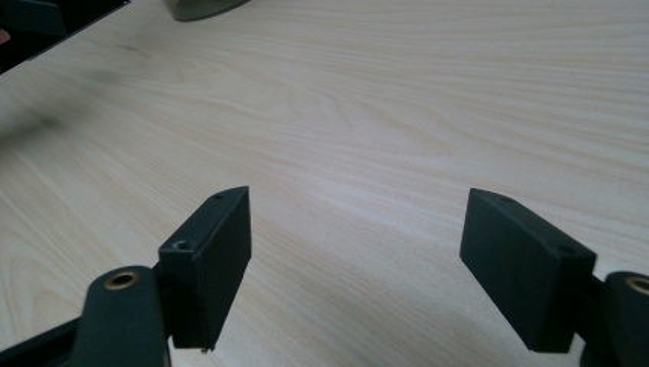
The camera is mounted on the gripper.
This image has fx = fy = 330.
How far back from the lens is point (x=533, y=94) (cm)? approx. 17.3 centimetres
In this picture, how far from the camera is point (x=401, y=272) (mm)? approx. 130 millimetres
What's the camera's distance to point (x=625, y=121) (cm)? approx. 14.7 centimetres
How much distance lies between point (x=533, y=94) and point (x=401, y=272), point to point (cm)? approx. 12.2 centimetres
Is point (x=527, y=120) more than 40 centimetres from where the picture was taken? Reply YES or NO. NO
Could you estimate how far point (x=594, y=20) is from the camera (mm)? approx. 198 millimetres
